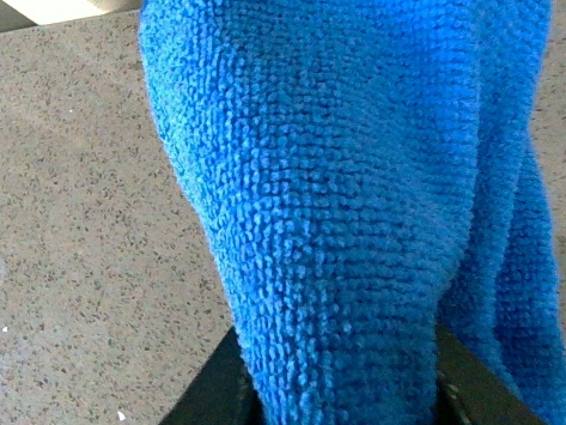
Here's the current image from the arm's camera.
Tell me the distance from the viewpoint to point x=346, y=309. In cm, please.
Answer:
About 6.4 cm
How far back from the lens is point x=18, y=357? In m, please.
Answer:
About 0.286 m
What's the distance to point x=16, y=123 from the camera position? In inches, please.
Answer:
About 12.9 in
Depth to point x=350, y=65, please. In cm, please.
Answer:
About 8.5 cm
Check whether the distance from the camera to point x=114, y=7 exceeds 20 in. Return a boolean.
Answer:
False
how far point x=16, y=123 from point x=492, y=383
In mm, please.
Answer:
About 347 mm
